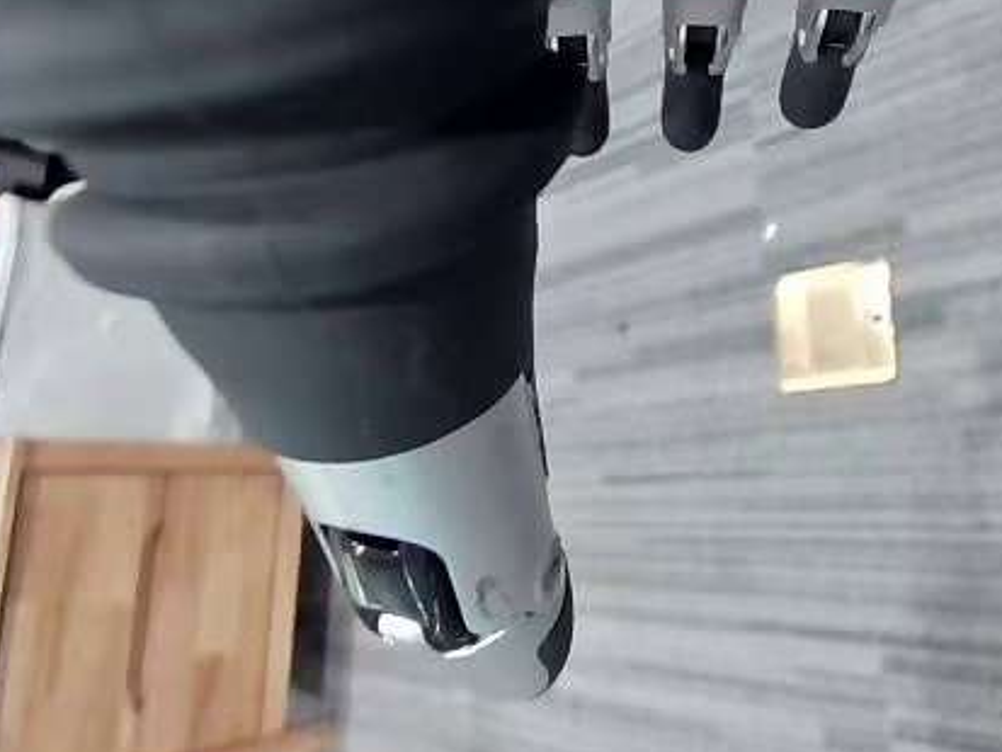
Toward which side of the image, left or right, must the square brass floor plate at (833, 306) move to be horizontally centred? left
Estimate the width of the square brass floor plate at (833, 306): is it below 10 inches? yes
